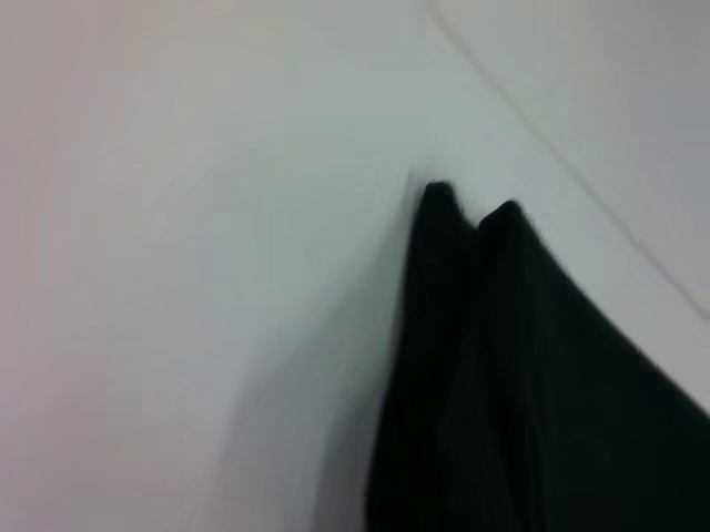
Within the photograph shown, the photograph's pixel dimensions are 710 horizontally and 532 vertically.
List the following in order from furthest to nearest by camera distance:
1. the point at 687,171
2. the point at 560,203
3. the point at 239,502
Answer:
the point at 687,171, the point at 560,203, the point at 239,502

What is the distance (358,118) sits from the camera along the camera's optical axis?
266mm

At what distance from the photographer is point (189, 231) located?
0.197m

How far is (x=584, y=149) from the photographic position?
41.8 cm

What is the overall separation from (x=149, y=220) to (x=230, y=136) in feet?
0.150

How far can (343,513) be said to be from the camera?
0.670ft

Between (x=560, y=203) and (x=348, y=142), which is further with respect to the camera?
(x=560, y=203)

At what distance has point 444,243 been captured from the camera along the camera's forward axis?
0.934 ft

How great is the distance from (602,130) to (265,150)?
0.988 feet

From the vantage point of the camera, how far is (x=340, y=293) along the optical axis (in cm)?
23.0

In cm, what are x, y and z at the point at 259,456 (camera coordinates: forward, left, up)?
(19.0, 2.5, -5.2)

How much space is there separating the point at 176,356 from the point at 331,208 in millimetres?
83

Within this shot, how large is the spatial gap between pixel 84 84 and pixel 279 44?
3.32 inches

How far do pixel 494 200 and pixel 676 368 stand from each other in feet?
0.619

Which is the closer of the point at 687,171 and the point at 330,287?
the point at 330,287

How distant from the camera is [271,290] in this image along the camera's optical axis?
0.687 feet

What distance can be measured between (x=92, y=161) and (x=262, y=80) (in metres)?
0.077

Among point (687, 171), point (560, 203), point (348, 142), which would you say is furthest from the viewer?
point (687, 171)

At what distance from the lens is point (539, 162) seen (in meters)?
0.369

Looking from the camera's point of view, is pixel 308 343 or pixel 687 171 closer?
pixel 308 343

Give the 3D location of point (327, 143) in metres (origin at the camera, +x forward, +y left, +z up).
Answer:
(0.248, 0.007, 0.047)

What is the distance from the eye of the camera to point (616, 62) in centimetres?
50.7

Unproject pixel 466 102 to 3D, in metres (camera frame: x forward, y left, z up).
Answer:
(0.330, -0.058, 0.082)
